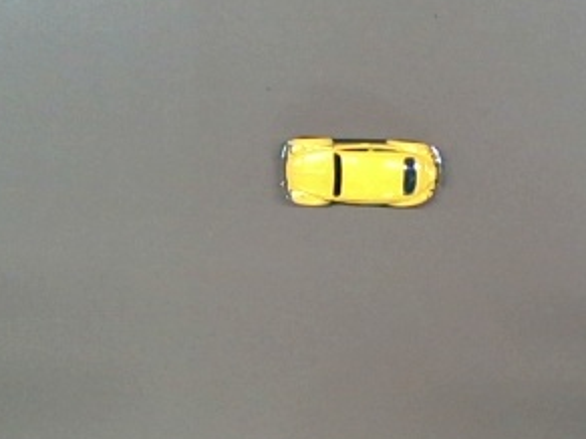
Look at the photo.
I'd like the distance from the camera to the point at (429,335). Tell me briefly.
Looks like 58.3cm.

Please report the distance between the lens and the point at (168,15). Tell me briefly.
Depth: 56.2cm.

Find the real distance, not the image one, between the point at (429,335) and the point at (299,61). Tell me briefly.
Roughly 22.4cm.

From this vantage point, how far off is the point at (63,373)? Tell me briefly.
About 61.5cm.

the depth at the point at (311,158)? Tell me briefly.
54.8cm from the camera.

